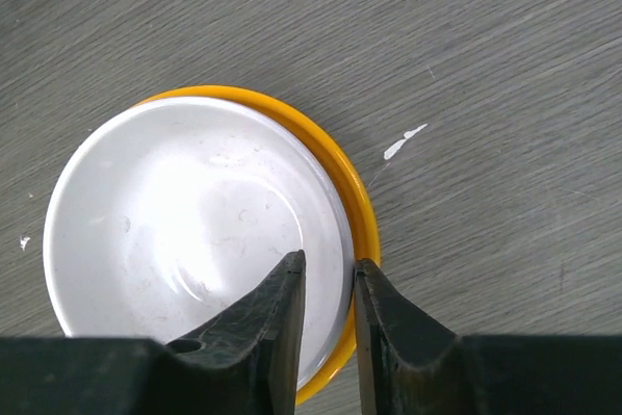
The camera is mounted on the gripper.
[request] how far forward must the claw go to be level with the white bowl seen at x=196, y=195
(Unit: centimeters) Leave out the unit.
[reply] 3.8
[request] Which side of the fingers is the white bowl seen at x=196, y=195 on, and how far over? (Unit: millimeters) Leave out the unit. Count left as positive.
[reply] 53
